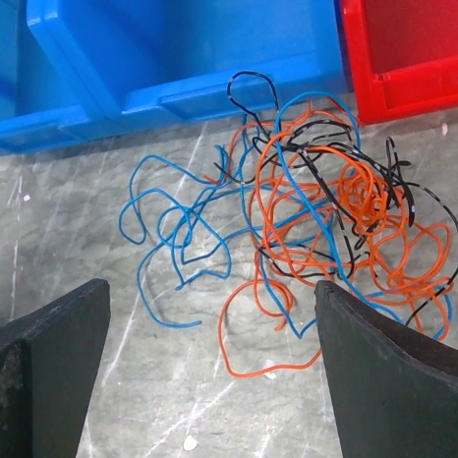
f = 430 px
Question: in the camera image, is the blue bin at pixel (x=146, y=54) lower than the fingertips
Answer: No.

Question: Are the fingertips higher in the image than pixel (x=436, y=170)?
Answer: No.

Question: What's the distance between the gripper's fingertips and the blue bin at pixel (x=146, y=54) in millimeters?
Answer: ~225 mm.

